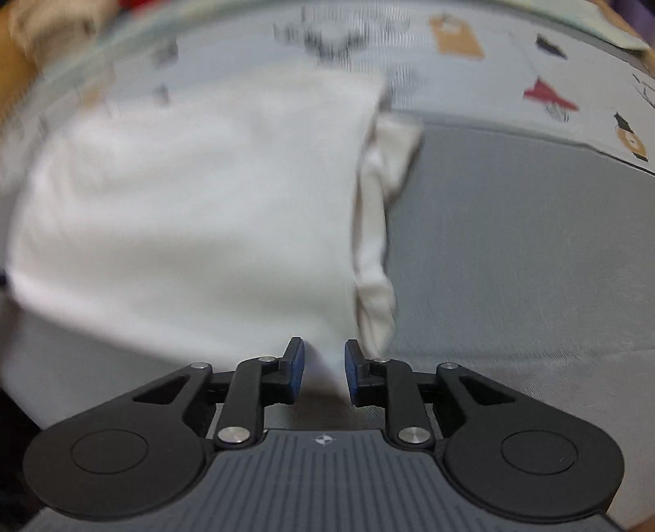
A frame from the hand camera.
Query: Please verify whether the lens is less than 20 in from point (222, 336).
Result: Yes
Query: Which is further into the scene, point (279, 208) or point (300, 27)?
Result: Point (300, 27)
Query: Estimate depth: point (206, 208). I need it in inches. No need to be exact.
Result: 8 in
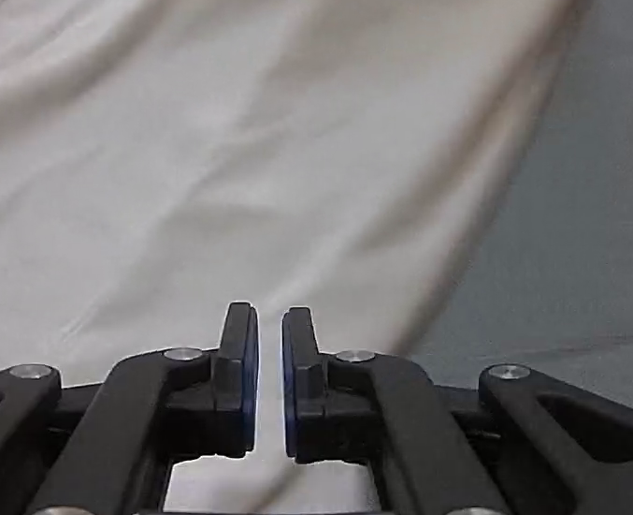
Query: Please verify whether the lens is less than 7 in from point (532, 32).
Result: No
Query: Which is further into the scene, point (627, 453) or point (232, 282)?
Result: Point (232, 282)
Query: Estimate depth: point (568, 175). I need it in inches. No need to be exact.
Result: 9 in
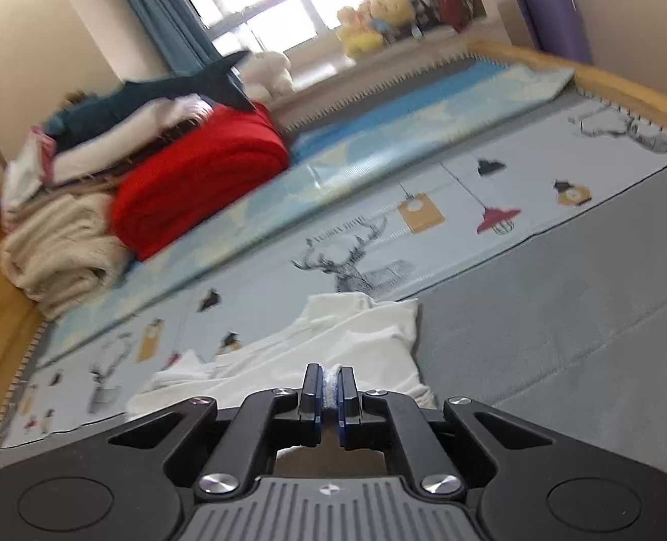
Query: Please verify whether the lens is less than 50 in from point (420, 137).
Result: Yes
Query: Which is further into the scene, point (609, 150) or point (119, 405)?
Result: Point (119, 405)
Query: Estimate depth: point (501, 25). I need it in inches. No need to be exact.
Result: 48 in
